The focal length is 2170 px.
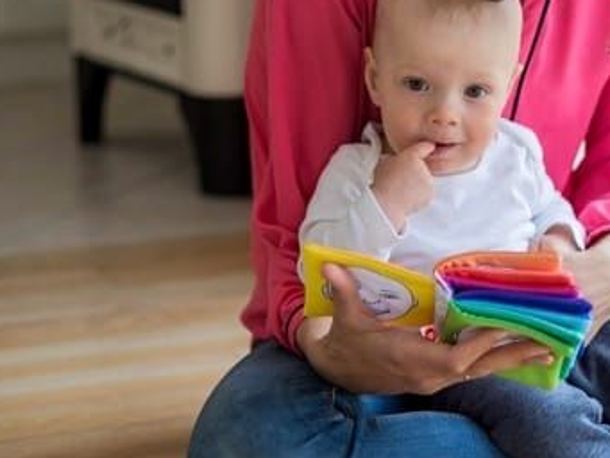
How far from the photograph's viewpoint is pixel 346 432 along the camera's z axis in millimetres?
1819

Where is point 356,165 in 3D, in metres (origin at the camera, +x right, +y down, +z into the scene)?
(0.05, -0.05, 1.88)

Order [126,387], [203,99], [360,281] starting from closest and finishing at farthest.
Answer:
[360,281]
[126,387]
[203,99]

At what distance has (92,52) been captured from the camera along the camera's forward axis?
3823 millimetres

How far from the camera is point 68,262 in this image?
3.08 m

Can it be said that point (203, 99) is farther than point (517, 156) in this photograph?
Yes

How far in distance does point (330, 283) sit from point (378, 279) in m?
0.04

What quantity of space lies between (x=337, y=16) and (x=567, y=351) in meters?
0.37

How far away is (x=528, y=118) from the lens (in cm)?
201

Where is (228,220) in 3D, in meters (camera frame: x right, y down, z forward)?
(-0.12, -0.01, 3.33)

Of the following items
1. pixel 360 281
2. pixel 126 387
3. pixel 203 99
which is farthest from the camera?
pixel 203 99

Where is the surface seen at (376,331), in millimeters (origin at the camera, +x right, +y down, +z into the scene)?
(58, 83, 1756)

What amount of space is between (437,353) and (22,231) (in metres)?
1.60

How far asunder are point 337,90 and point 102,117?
2061 mm

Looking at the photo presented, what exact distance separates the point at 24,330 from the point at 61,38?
1806mm

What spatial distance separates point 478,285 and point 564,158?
367 millimetres

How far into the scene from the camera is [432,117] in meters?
1.85

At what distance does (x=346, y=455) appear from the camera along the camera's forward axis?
1.81 m

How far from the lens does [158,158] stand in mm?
3783

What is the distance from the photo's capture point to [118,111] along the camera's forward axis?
13.8ft

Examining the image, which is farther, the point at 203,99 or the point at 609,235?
the point at 203,99

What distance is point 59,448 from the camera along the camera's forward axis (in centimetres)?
226

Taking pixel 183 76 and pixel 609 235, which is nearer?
pixel 609 235
